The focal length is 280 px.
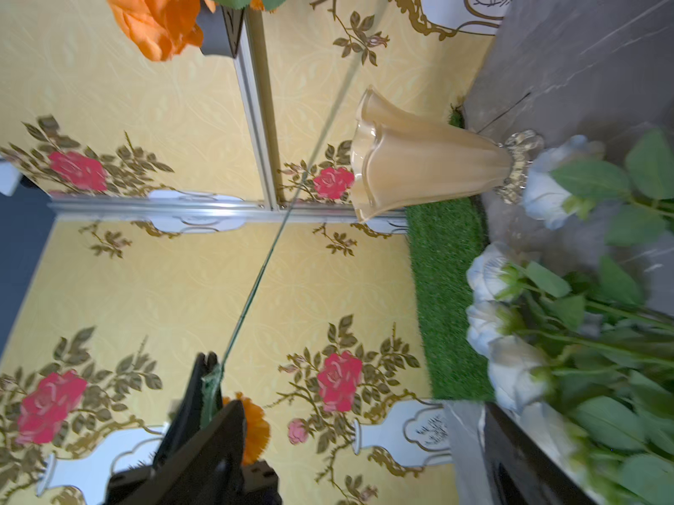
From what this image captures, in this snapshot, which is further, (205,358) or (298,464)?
(298,464)

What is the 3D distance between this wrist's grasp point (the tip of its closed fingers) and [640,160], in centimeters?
25.8

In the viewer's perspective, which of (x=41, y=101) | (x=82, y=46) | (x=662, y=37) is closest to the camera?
(x=662, y=37)

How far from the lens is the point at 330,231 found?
2.784 feet

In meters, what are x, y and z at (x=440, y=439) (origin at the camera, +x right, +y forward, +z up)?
(0.240, 0.636, -0.403)

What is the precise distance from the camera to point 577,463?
0.21m

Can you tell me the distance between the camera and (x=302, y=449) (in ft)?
2.06

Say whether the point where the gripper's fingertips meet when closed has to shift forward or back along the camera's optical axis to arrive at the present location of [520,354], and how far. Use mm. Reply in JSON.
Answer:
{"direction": "forward", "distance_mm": 174}

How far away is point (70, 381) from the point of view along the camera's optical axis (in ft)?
2.21

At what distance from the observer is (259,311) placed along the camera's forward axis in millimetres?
747

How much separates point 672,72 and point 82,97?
2.733 ft

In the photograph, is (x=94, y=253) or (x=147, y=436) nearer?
(x=147, y=436)

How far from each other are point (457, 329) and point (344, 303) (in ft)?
1.04

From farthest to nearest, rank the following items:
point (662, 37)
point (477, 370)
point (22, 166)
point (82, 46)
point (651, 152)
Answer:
1. point (22, 166)
2. point (82, 46)
3. point (477, 370)
4. point (662, 37)
5. point (651, 152)

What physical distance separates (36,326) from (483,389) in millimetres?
977

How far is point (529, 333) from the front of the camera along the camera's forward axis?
309 mm

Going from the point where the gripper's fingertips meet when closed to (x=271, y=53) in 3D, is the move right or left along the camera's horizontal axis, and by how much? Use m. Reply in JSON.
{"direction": "left", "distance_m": 0.117}

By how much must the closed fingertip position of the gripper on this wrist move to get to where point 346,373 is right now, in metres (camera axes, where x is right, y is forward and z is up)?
(0.020, 0.599, -0.226)

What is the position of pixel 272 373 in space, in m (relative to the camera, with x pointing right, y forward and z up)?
(-0.150, 0.690, -0.272)

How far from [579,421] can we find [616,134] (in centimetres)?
24.7

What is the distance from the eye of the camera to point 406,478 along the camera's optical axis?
1.988 ft

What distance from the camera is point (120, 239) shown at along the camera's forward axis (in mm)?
807

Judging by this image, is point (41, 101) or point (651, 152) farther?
point (41, 101)

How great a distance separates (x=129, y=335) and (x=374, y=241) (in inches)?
25.96

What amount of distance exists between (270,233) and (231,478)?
0.76m

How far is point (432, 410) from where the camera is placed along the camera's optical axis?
66.3 centimetres

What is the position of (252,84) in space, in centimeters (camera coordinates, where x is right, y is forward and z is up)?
(-14.9, 52.1, 28.0)
